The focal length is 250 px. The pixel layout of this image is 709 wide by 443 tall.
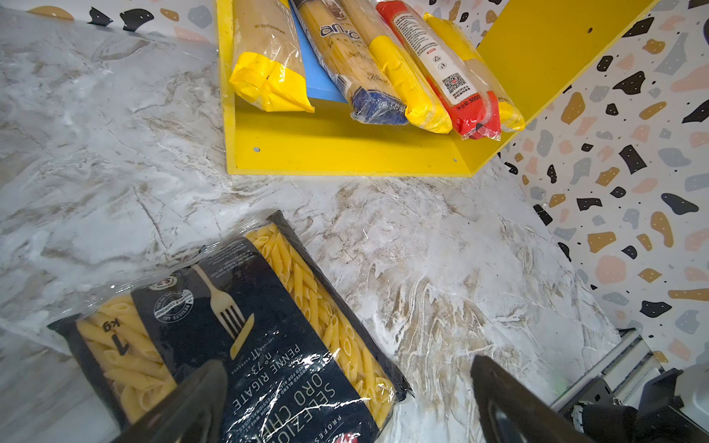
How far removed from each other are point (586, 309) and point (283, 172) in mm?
645

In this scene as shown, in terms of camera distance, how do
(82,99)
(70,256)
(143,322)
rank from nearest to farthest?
1. (143,322)
2. (70,256)
3. (82,99)

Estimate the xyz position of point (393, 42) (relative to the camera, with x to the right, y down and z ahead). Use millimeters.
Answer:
(57, -238, 331)

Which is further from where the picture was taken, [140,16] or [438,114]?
[140,16]

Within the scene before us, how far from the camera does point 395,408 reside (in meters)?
0.293

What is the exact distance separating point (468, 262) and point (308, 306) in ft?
1.039

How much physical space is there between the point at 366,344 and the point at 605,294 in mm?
649

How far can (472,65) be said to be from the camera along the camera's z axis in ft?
1.346

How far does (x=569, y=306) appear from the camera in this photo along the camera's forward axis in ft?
1.625

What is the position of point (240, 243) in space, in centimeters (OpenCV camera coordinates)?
(-11.9, 0.9, 27.0)

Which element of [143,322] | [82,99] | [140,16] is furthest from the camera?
[140,16]

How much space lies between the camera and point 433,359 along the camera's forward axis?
1.112ft

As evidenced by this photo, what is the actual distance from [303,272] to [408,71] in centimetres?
25.9

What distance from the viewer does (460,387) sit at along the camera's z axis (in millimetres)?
335

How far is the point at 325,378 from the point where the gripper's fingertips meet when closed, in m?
0.164

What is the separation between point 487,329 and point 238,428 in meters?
0.365

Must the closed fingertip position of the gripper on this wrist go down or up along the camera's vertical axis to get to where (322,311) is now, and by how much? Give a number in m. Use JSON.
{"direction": "down", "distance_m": 0.027}

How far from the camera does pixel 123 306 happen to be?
213 mm

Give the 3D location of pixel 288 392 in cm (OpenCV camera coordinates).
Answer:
(-5.6, 13.2, 22.3)

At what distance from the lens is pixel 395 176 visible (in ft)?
1.586

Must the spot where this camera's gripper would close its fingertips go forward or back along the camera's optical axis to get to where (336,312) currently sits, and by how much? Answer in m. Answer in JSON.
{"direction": "forward", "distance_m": 0.180}

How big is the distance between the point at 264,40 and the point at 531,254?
1.922 feet

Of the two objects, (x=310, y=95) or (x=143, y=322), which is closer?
(x=143, y=322)

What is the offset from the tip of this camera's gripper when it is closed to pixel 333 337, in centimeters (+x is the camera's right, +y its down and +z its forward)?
(-1.7, 4.9, 16.4)

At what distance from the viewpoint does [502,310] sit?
1.394ft

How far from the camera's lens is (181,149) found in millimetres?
348
